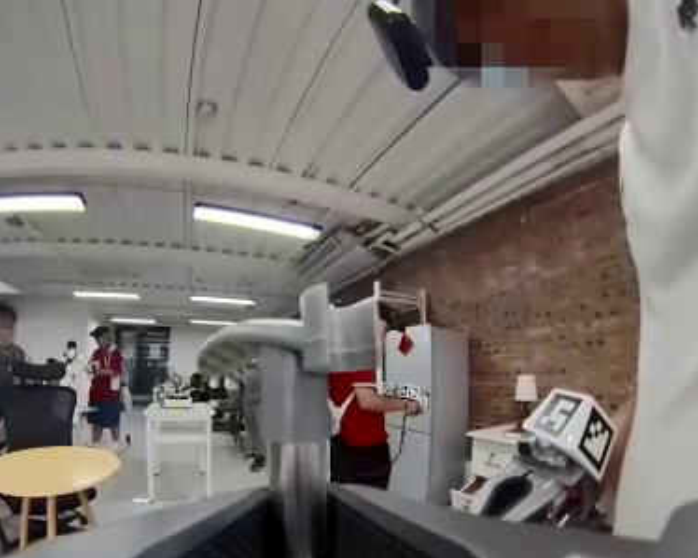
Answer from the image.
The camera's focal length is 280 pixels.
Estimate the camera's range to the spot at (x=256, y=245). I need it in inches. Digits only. 149.7
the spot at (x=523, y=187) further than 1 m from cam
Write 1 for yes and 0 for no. 1
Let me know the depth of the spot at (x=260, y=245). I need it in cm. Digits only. 381.2
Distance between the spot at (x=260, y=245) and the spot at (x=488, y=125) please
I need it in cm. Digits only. 292.8
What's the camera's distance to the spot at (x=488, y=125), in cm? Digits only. 210.4
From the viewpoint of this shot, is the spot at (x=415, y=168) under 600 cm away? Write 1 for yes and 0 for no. 1
